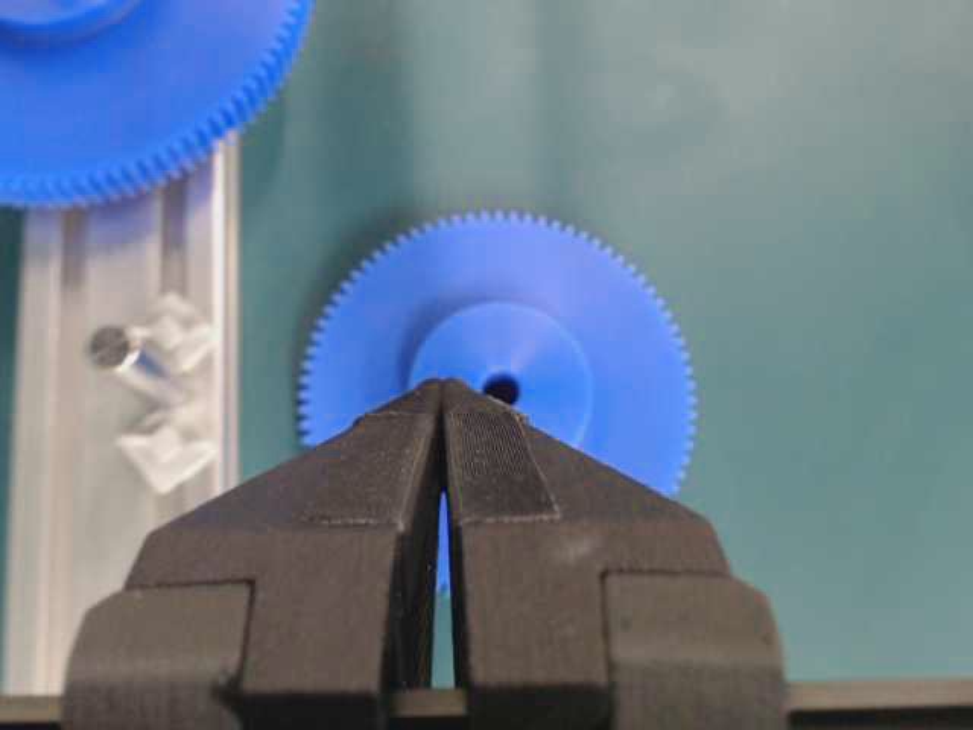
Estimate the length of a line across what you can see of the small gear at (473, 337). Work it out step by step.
Physical span ≈ 12.5 cm
Opposite edges: (321, 316), (691, 368)
Span in pixels = √((691 − 321)² + (368 − 316)²) = 374 px
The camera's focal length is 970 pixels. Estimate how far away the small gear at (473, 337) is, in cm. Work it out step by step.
Distance from the camera = focal length × physical span / span in pixels = 970 × 12.5 / 374 = 32.4 cm
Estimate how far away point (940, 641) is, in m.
0.316
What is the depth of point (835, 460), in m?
0.330
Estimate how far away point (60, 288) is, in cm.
30.7
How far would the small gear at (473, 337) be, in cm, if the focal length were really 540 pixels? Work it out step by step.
Distance from the camera = focal length × physical span / span in pixels = 540 × 12.5 / 374 = 18.0 cm
